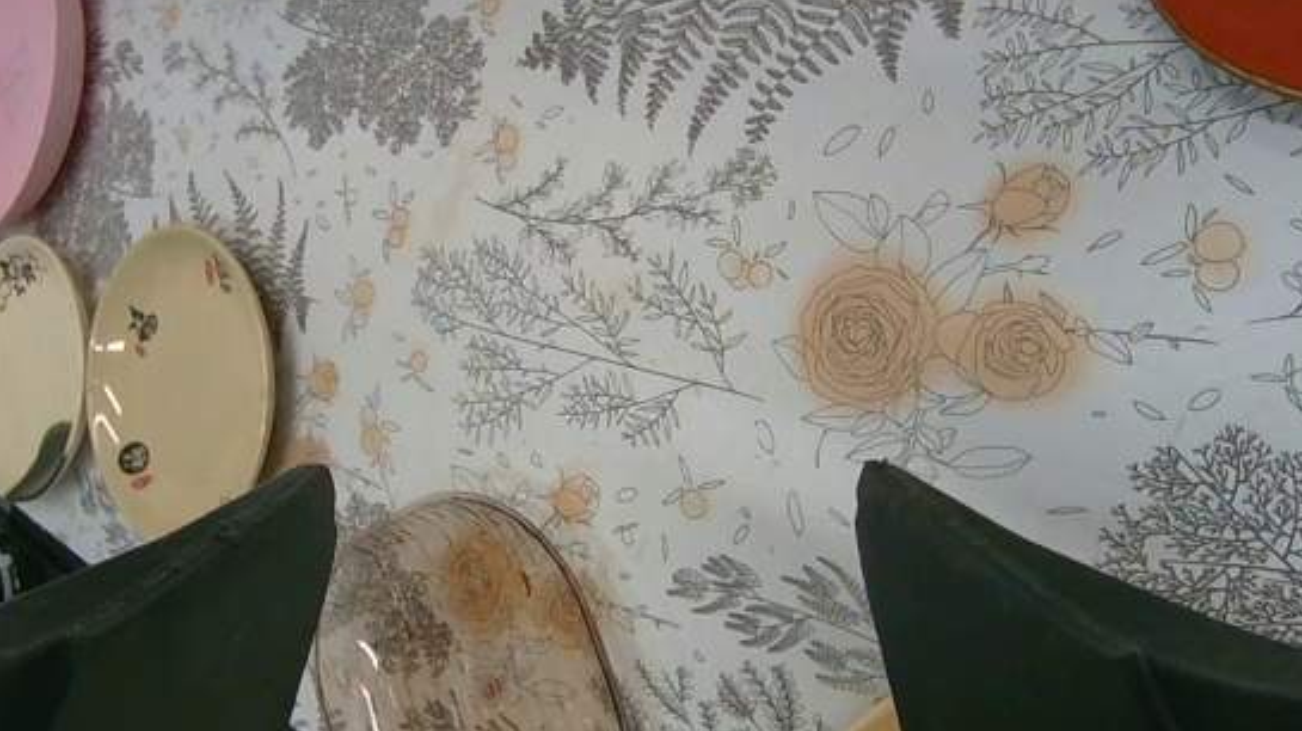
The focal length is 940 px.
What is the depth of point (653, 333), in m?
0.310
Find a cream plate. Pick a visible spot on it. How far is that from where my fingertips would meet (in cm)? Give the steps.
Where the fingertips would meet: at (594, 485), depth ≈ 14.9 cm
Cream plate: at (25, 316), depth ≈ 55.1 cm
Ahead = object depth − fingertip depth = 55.1 − 14.9 = 40.2 cm
Right of the fingertips ≈ -34.1 cm
Down from the fingertips ≈ -4.7 cm
Total distance = √(ahead² + right² + down²) = √(40.2² + (-34.1)² + (-4.7)²) = 52.9 cm
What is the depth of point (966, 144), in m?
0.254
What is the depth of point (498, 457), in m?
0.348
